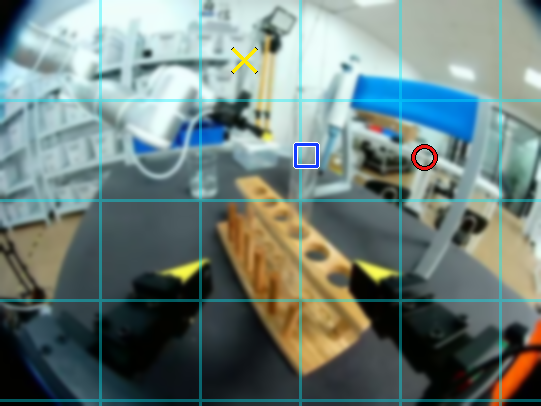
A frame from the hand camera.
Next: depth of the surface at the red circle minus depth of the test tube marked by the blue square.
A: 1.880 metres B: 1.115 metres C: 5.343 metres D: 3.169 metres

B

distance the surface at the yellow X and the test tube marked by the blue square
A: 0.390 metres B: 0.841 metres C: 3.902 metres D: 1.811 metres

D

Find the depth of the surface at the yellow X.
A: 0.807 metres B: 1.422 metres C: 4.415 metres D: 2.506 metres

B

